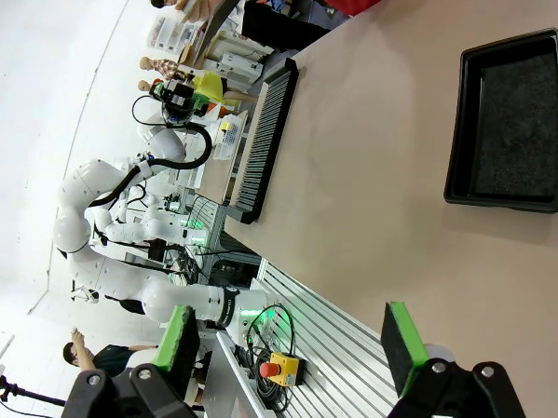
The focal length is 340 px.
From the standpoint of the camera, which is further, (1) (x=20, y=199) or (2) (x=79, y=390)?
(1) (x=20, y=199)

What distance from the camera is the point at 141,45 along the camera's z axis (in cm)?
449.1

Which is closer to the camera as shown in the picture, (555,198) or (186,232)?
(555,198)

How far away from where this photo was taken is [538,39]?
238 millimetres

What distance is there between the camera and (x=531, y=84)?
0.852ft

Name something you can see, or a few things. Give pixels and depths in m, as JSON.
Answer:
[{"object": "rack", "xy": [264, 139], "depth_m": 0.957}]

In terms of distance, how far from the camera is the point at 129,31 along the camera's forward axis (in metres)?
4.356

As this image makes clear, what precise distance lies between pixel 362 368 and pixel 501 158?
501 millimetres

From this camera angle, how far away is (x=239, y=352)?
3.636 feet

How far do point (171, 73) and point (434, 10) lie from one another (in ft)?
12.974

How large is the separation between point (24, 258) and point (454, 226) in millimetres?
5956

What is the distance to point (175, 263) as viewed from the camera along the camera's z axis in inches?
106.86

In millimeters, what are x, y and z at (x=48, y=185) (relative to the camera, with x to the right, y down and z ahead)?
(-3580, -380, 4350)

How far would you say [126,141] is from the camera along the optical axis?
186.48 inches

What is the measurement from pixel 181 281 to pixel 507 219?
2.365 m

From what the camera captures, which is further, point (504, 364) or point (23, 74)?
point (23, 74)

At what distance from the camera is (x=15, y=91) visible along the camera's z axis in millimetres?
3784

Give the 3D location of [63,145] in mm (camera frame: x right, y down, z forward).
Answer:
(-3298, -987, 4342)
